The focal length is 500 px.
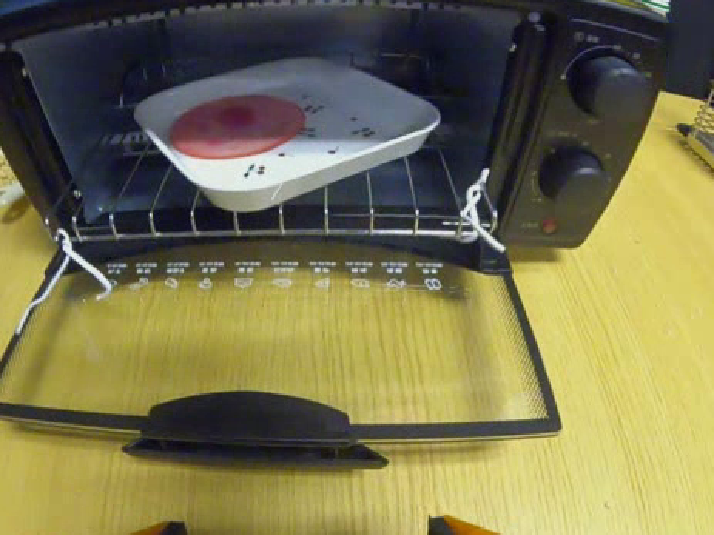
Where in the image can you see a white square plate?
(327, 144)

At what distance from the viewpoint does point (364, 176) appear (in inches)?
10.75

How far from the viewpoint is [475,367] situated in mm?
248

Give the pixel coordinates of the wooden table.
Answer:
(697, 400)

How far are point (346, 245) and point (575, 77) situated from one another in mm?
171

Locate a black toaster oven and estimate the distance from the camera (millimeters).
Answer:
(605, 28), 181 millimeters

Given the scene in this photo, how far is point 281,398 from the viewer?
188 mm

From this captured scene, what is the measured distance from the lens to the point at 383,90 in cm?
30.0

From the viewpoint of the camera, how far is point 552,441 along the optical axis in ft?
0.713

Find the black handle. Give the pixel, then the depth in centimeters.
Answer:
[253,427], 18.1 centimeters

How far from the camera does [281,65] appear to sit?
1.085 ft

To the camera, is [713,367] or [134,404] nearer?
[134,404]

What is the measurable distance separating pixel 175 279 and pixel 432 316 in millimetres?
148

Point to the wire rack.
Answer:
[389,204]

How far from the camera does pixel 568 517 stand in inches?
7.38

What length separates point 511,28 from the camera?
0.193 metres

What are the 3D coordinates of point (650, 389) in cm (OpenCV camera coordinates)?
(16.7, 7.2, 24.3)

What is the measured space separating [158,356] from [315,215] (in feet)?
0.379

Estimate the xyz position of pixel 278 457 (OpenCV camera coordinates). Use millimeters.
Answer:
(-32, 90, 194)

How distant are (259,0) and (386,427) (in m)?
0.197

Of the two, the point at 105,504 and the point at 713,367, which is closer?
the point at 105,504

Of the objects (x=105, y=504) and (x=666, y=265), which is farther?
(x=666, y=265)
